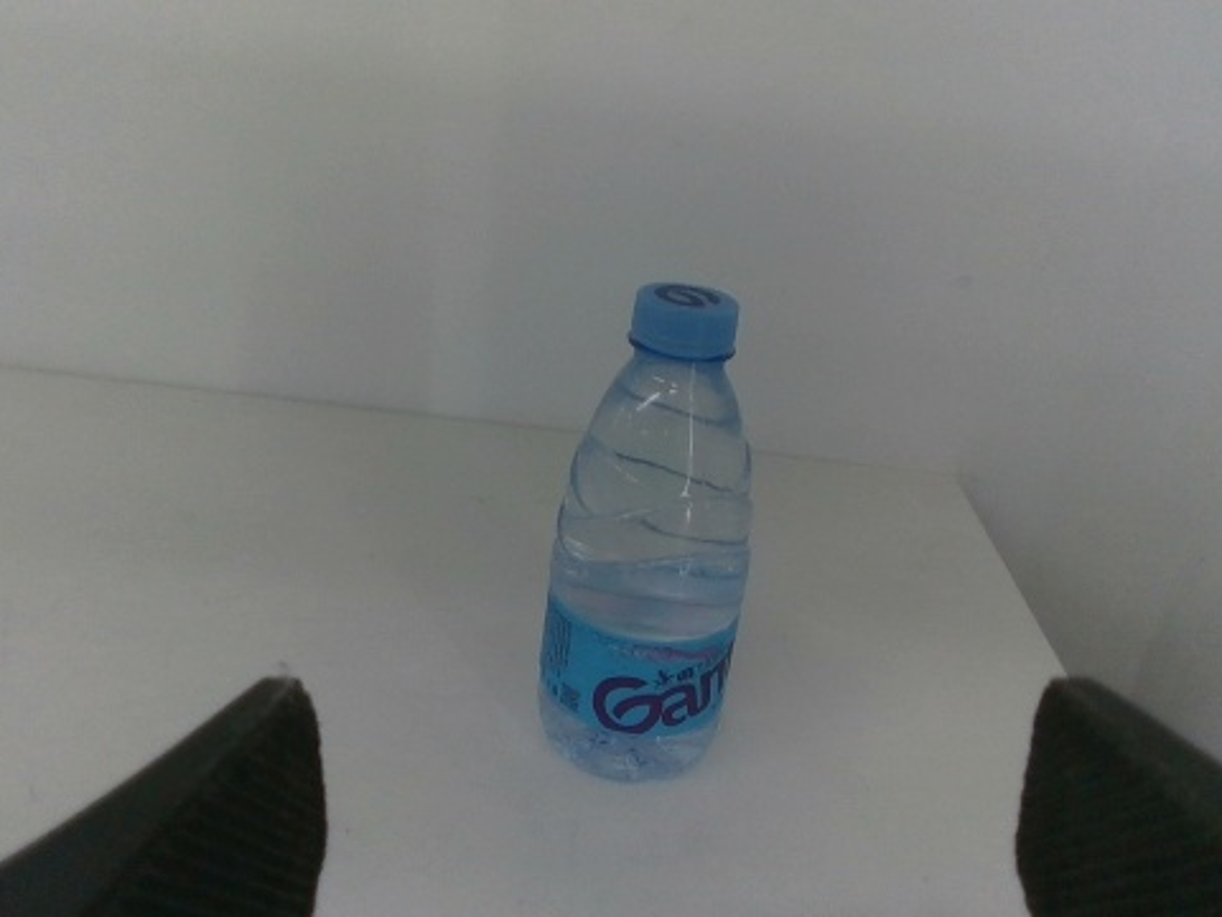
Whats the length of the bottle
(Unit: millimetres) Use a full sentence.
The length of the bottle is about 164 millimeters.
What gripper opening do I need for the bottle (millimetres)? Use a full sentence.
The true width of the bottle is 62 millimeters.
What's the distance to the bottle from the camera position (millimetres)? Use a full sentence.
The bottle has a depth from the camera of 353 millimeters.
